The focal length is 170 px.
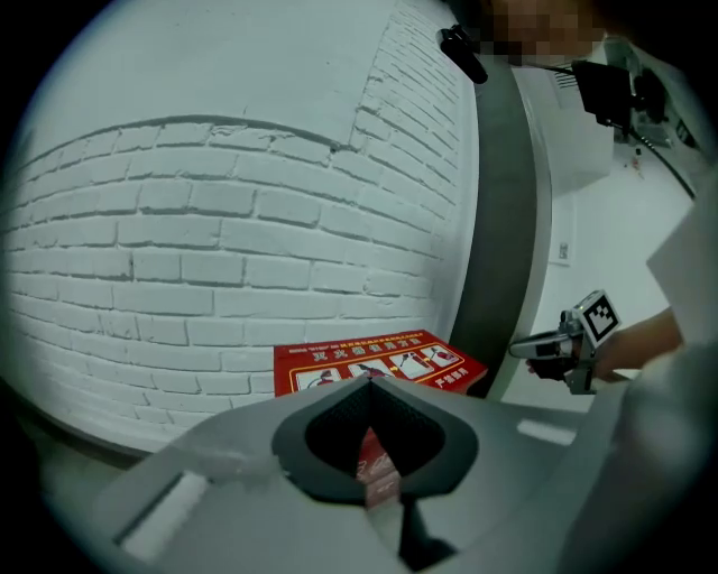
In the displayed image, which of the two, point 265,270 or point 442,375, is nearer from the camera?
point 442,375

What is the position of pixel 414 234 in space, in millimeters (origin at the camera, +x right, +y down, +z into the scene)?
(139, -143, 423)

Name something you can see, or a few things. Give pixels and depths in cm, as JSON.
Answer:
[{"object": "box", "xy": [377, 362], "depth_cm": 27.5}]

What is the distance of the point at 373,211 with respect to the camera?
35.7 cm

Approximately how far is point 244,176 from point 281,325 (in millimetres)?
291

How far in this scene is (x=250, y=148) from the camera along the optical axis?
0.723 feet

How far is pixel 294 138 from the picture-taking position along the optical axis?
24.8 cm

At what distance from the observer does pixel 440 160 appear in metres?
0.410

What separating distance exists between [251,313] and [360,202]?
12.46 inches

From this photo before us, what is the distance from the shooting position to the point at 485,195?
443 mm

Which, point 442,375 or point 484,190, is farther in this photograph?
point 484,190

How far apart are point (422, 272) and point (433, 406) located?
0.431 metres

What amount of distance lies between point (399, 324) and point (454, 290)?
0.742 ft

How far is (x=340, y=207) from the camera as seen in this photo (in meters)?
0.324

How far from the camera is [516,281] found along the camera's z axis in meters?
0.376

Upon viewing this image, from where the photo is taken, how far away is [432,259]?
47.1 cm

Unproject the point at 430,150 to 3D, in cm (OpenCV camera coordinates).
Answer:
(19.7, -39.7, 38.7)

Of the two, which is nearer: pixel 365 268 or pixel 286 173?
pixel 286 173
